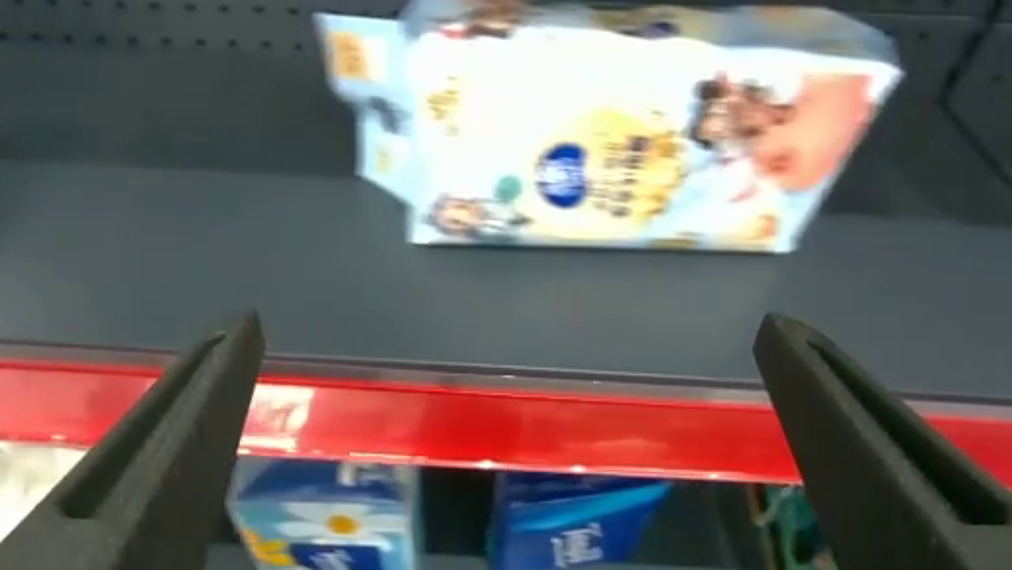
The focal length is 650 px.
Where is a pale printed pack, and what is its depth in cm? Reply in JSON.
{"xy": [606, 128], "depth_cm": 28.5}
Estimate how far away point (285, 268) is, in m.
0.326
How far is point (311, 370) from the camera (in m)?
0.284
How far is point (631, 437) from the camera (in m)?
0.284
